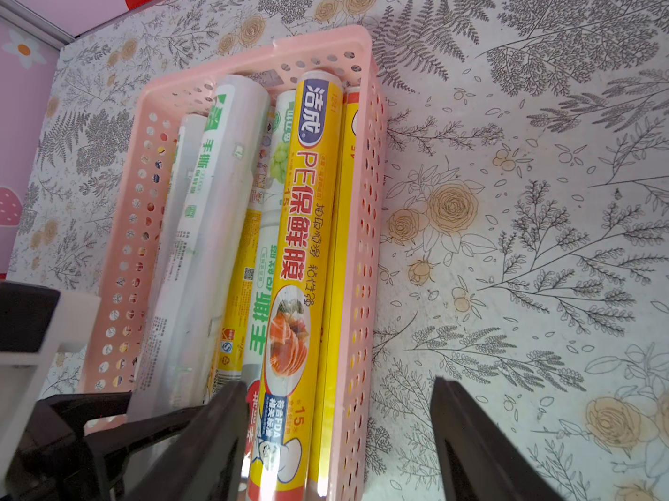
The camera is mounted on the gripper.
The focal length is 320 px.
The pink basket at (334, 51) is at a depth of 246 mm.
The sideways correction needed to align the end effector with the pink basket is 4 mm left.
In the gripper's frame, the pink basket sits relative to its pointing line, up or down, at 90 mm up.
